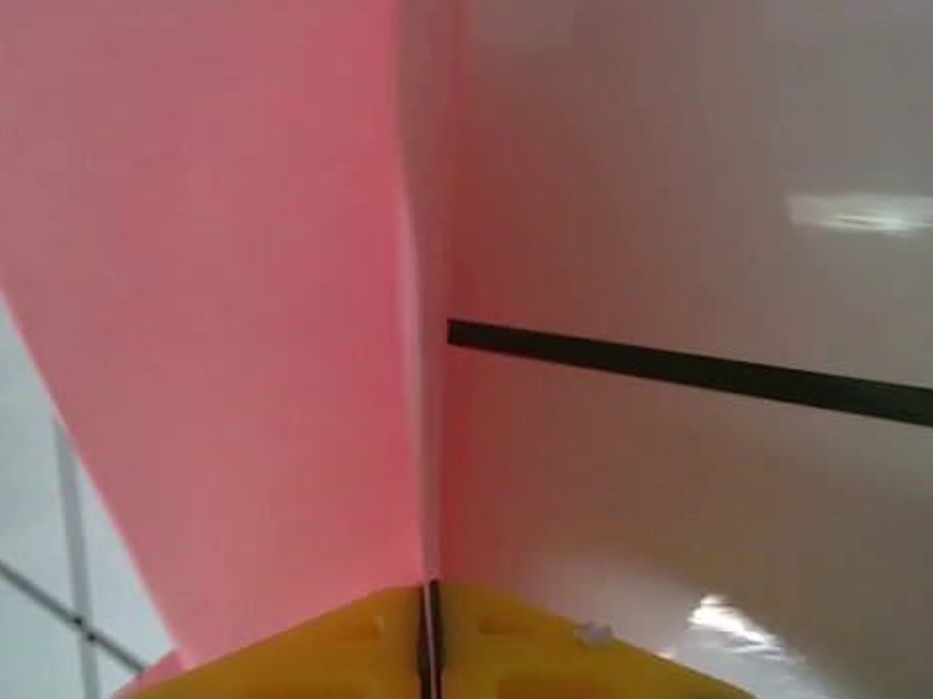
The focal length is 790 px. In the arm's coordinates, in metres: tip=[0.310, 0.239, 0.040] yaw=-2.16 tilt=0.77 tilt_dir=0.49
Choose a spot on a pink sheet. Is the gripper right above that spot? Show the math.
Pink sheet: pixel (179, 145)
Spot straight below the gripper: (545, 559)
Offset right in the image: about -0.047 m
Offset up in the image: about 0.060 m
Image right, in the arm's axes = (cos(yaw), sin(yaw)) = (cos(-2.16), sin(-2.16)) = (-0.556, -0.831)
Image up, in the arm's axes = (-sin(yaw), cos(yaw)) = (0.831, -0.556)
Move = offset right * image right + offset up * image up = -0.047 * (-0.556, -0.831) + 0.060 * (0.831, -0.556) = (0.076, 0.006) m
Goal = tip + move = (0.310, 0.239) + (0.076, 0.006) = (0.386, 0.245) m
Distance to move = sqrt(0.076^2 + 0.006^2) = 0.076 m
Lined up (within 0.02 m)? 0.076 >= 0.02, so no
